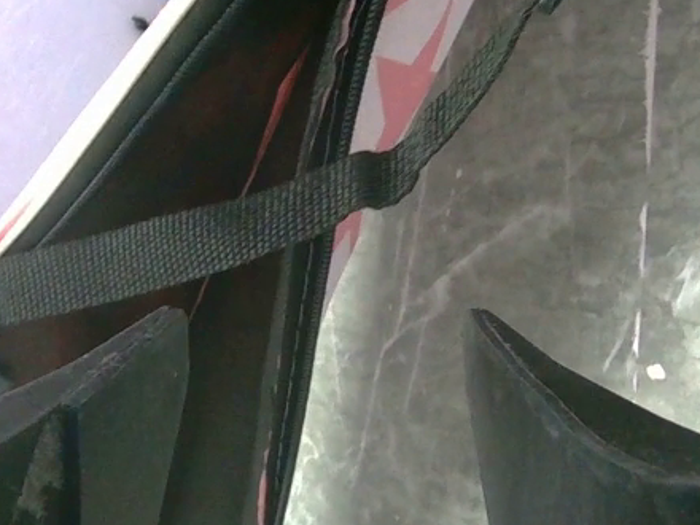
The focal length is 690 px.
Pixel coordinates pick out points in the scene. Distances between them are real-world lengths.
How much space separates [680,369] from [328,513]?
30.2cm

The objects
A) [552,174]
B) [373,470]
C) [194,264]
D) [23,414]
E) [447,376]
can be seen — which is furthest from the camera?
[373,470]

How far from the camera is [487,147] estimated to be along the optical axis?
0.314 metres

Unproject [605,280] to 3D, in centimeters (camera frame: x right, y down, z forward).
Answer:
(9.9, 0.7, 26.9)

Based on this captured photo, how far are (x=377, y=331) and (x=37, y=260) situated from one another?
0.802 feet

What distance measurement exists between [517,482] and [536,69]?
0.730 ft

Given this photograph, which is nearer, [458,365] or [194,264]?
[194,264]

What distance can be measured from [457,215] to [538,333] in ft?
0.230

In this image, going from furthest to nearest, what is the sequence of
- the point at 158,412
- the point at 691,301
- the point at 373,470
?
the point at 373,470 → the point at 691,301 → the point at 158,412

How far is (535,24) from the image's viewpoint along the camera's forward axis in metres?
0.283

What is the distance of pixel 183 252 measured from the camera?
0.577ft

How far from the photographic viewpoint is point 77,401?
3.59 inches

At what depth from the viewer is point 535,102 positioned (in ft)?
0.944

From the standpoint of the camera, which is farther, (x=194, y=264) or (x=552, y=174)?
(x=552, y=174)

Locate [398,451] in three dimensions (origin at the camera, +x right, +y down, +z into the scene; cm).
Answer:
(2.8, 10.8, 40.2)

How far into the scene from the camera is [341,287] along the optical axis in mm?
436

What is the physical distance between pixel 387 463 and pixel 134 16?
1.645 feet

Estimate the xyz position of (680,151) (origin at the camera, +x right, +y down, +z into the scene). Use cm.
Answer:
(11.4, -3.8, 23.7)

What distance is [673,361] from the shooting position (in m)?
0.248

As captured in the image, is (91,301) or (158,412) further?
(91,301)

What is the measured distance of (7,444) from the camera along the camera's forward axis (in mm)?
76

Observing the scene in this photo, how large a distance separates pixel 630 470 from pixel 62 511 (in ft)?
0.214

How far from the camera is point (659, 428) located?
0.082 metres
